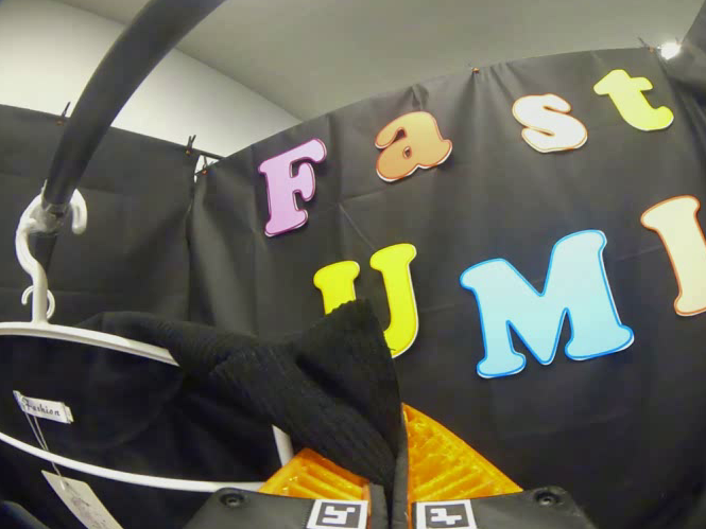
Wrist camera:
(1) am i right that the surface at [426, 179] is further from camera than the surface at [371, 50]
Solution: nope
(2) The surface at [287, 223] closer than 1.7 m to the lens?
Solution: yep
(3) Need to know the nearer one: the surface at [342, 51] or the surface at [586, 311].
Solution: The surface at [586, 311] sits closer.
